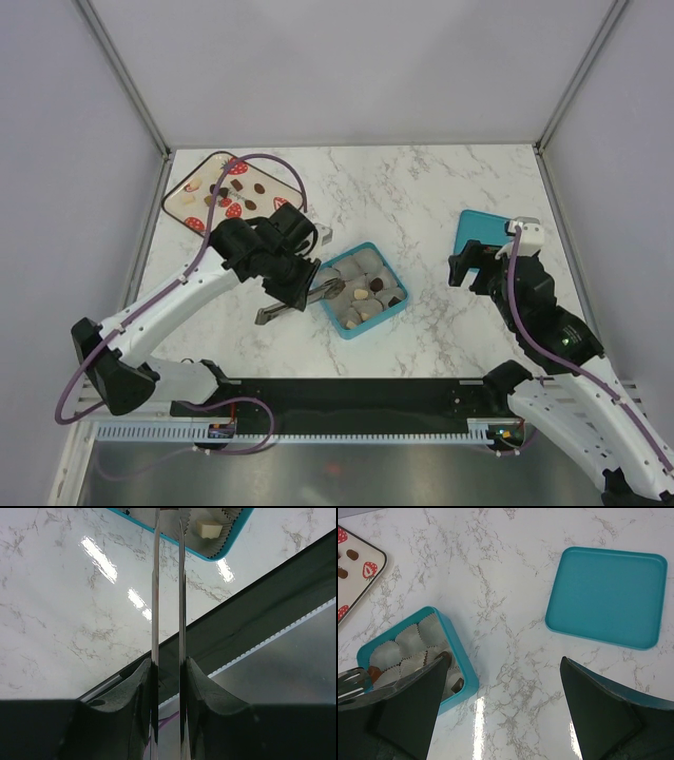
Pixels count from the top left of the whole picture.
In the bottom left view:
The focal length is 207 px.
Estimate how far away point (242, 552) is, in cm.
30.4
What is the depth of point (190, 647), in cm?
37.4
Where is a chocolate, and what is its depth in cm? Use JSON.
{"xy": [209, 527], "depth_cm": 25.2}
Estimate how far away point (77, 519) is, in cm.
24.6
